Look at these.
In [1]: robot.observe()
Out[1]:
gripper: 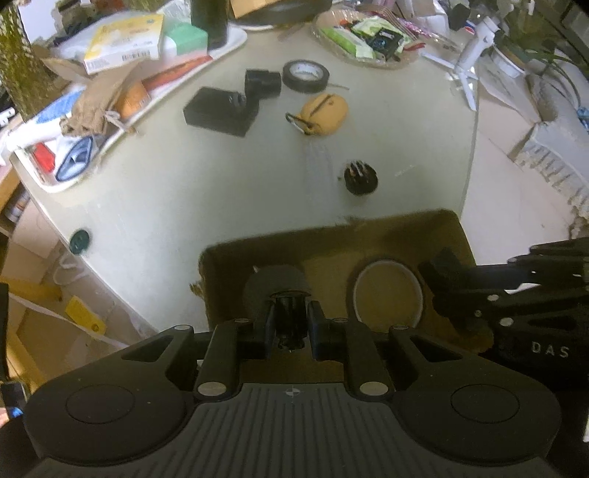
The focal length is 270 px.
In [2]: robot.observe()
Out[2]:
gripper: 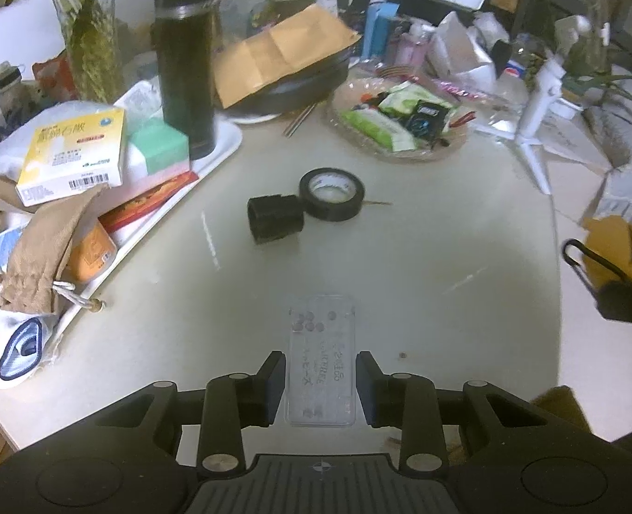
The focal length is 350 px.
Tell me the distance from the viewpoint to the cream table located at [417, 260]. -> Around 13.5 inches.
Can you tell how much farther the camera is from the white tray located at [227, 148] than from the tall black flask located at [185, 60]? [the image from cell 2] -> It's 3.7 inches deeper.
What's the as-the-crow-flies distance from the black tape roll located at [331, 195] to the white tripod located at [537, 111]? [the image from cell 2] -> About 15.7 inches apart.
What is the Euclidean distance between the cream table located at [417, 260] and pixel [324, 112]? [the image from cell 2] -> Somewhere around 12.0 inches.
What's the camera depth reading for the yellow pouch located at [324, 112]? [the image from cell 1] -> Its depth is about 11.7 inches.
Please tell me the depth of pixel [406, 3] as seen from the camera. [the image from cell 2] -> Roughly 24.6 inches from the viewpoint.
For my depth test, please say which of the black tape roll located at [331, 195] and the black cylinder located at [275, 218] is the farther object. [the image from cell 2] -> That's the black tape roll.
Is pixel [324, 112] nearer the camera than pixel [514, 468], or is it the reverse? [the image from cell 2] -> Going with pixel [514, 468].
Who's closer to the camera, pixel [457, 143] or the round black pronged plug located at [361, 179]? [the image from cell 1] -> The round black pronged plug located at [361, 179] sits closer.
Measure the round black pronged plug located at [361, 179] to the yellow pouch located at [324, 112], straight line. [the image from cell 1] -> About 3.6 inches apart.
